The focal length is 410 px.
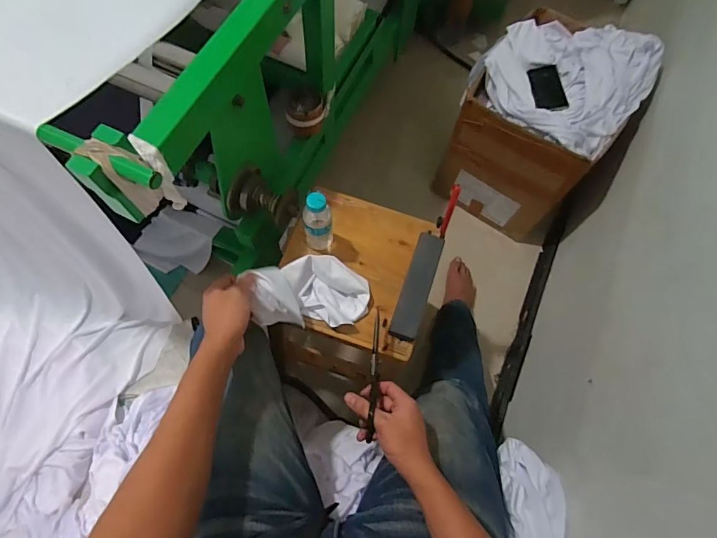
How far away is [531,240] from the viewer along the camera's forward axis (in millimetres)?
1421

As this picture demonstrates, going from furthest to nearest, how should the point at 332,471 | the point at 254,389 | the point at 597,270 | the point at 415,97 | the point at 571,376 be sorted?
the point at 415,97
the point at 597,270
the point at 571,376
the point at 332,471
the point at 254,389

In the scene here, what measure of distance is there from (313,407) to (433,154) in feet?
4.52

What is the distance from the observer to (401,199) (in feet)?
7.14

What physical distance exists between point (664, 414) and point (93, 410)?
4.053ft

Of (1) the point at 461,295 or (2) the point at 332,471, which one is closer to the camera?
(2) the point at 332,471

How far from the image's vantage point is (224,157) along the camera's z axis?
27.41 inches

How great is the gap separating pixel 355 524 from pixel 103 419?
0.86 m

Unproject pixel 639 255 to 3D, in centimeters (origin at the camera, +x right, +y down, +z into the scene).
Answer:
(54.7, -2.7, 80.9)

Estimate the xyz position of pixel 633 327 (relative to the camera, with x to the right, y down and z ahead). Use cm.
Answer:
(50.3, 10.7, 75.8)

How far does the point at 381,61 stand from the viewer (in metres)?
1.27

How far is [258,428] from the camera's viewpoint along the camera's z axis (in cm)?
58.8

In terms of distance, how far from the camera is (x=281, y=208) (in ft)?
2.58

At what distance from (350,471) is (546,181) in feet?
2.90

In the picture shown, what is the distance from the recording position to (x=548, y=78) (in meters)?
1.12

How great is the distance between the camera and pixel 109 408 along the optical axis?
1091 millimetres

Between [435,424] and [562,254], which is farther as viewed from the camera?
[562,254]

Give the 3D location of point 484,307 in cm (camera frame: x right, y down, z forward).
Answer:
(46.1, 14.2, 152.0)

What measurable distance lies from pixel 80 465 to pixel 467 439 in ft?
3.19

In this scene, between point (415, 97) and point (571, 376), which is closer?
point (571, 376)

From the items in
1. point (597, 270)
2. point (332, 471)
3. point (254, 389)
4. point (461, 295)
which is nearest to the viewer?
point (254, 389)

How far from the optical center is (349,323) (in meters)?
0.71

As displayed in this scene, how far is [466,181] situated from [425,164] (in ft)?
2.54
